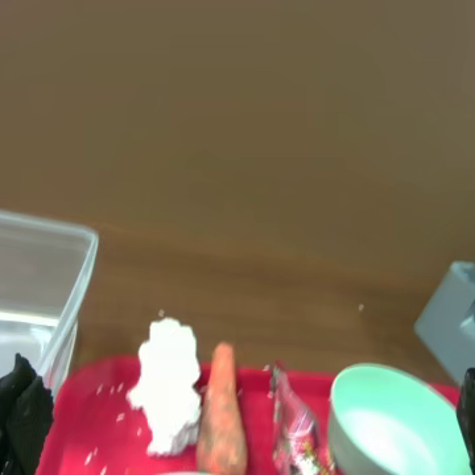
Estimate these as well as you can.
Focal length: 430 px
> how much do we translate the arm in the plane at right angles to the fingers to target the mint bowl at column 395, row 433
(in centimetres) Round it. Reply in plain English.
The horizontal and vertical correction to target the mint bowl at column 395, row 433 is 13 cm to the right and 25 cm down.
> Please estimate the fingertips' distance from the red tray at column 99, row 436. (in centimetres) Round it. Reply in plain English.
The distance from the fingertips to the red tray at column 99, row 436 is 26 cm.
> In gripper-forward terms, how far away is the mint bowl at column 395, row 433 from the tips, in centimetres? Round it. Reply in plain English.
Projected onto the approach axis, the distance from the fingertips to the mint bowl at column 395, row 433 comes to 19 cm.
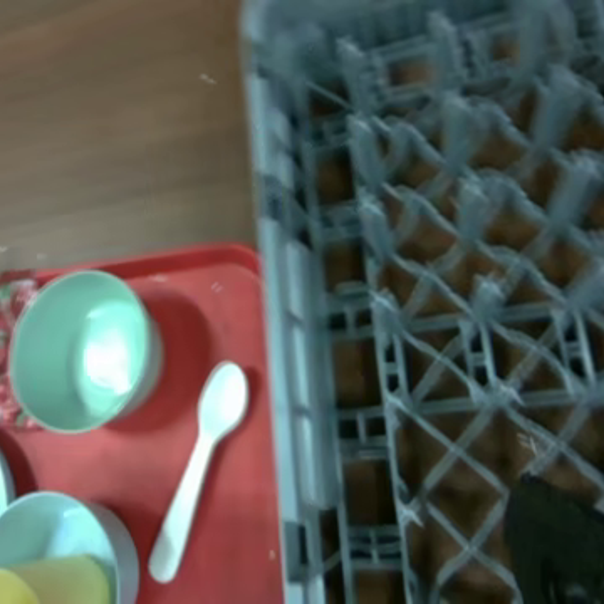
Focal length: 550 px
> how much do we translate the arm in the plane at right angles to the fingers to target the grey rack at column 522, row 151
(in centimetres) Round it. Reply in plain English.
The horizontal and vertical correction to target the grey rack at column 522, row 151 is 18 cm to the right and 1 cm up.
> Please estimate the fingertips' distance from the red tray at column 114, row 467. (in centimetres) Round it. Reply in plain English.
The distance from the fingertips to the red tray at column 114, row 467 is 34 cm.
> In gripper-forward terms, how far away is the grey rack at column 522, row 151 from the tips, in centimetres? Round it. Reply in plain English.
Projected onto the approach axis, the distance from the fingertips to the grey rack at column 522, row 151 comes to 29 cm.
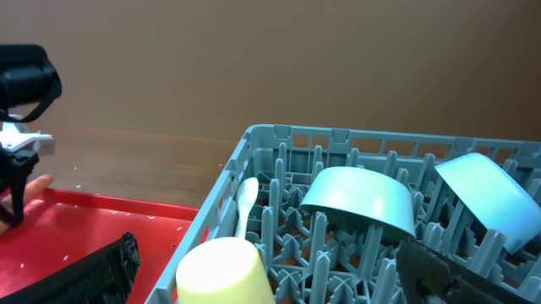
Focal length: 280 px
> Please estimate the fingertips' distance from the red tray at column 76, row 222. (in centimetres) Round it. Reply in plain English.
The distance from the fingertips to the red tray at column 76, row 222 is 39 cm.
